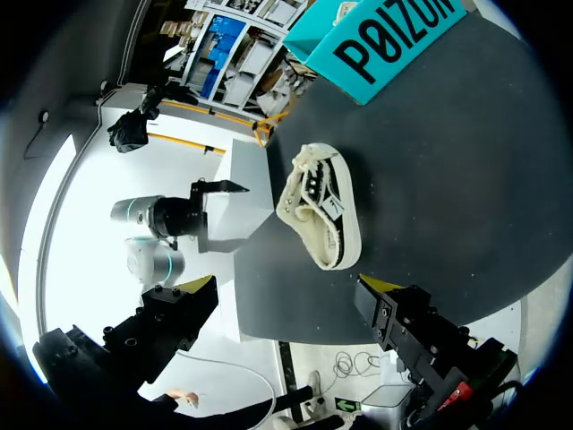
viewer distance to point (222, 69)	160.4 cm
farthest of point (277, 200) and point (245, 67)	Point (245, 67)
point (441, 246) vs point (290, 193) nearer camera	Point (441, 246)
